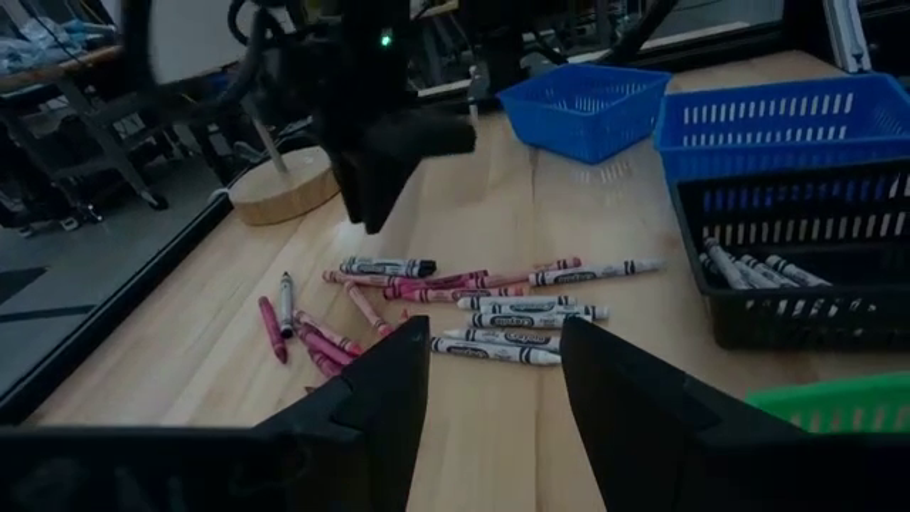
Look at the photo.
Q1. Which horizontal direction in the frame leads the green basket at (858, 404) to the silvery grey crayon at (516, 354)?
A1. left

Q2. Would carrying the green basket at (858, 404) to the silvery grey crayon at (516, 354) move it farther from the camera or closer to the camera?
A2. farther

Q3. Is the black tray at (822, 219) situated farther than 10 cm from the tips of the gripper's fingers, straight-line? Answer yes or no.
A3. Yes

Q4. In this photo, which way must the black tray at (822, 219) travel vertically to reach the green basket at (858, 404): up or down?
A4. down

